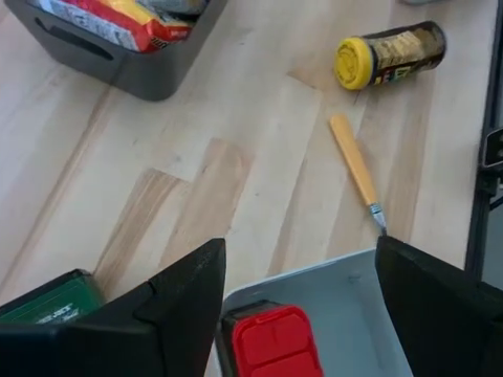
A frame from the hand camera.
If the picture were flipped upside down, would the red block located at <269, 340> be above the jar located at <389, 54>?
yes
Split the photo with one vertical cut so the red block located at <269, 340> and the jar located at <389, 54> land in different parts: is the jar located at <389, 54> in the left or right part?
right
Suppose the jar located at <389, 54> and the red block located at <269, 340> were aligned directly in front of the lens, one behind the other. Which would be hidden, the jar located at <389, 54> or the red block located at <269, 340>?
the jar
Sweeping the jar located at <389, 54> closer to the red block located at <269, 340>: fingers go on which side of the jar located at <389, 54>, left or right, in the camera view?
right
Suppose the red block located at <269, 340> were placed in the jar located at <389, 54>'s spot. Would it appear smaller in the camera image than it does now?
yes
